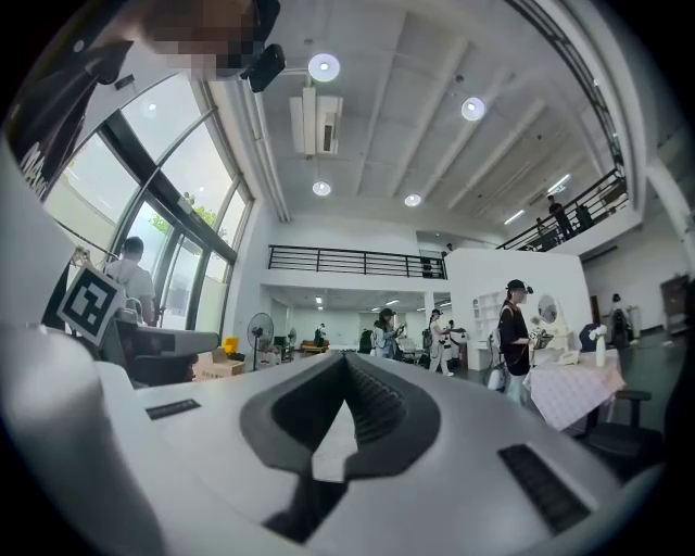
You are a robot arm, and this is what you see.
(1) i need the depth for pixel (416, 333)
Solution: It's about 807.7 centimeters away.
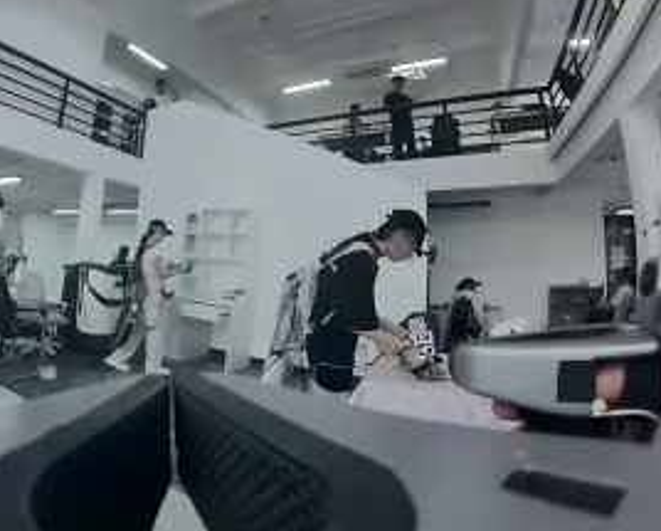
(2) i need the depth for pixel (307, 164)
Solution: It's about 421.6 centimeters away.
